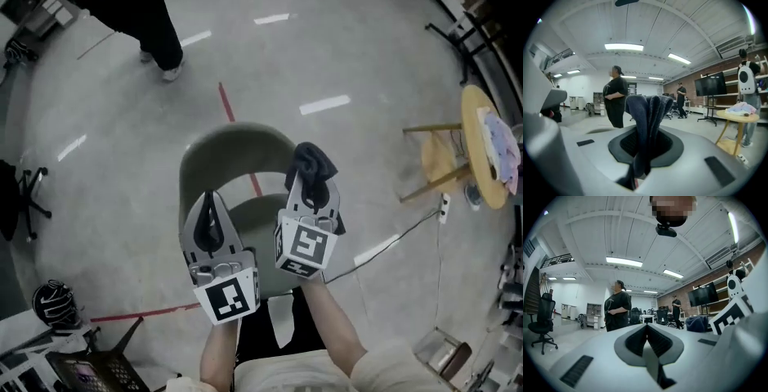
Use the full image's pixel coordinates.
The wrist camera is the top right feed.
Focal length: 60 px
Prompt: Let me know the depth of point x=688, y=105. I need it in m.
Response: Roughly 3.70 m.

Prompt: Quick check: how far is point x=688, y=105 from point x=625, y=70 in m?
Response: Roughly 5.40 m.

Prompt: Report the depth value at point x=674, y=121. I need it in m.
Response: Roughly 2.39 m.

Prompt: Find the real distance, not the image one, between point x=644, y=69 and point x=674, y=121. I need it in m.
Response: Roughly 3.72 m.

